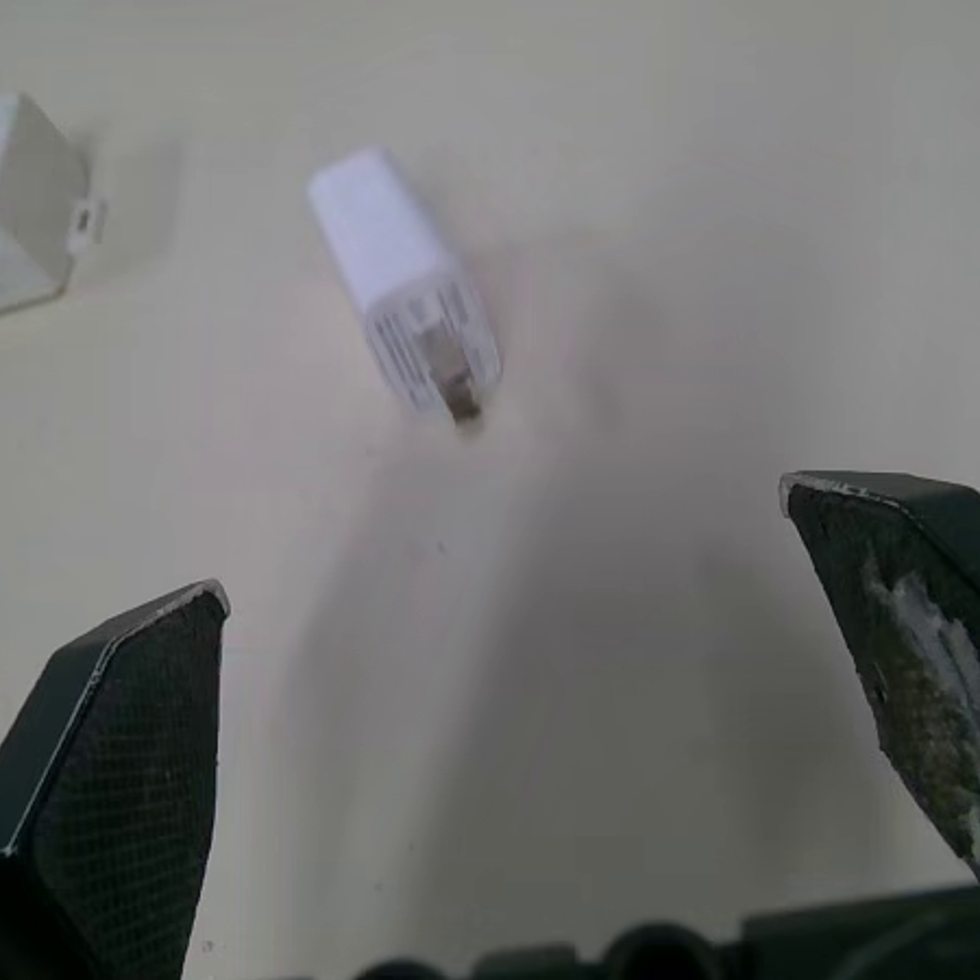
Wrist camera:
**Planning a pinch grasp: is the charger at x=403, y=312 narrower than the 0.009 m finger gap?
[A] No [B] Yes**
[A]

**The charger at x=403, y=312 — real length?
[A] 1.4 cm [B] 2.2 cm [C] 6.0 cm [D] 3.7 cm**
[C]

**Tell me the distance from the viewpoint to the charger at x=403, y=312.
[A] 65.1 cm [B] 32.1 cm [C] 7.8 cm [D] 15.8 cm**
[D]

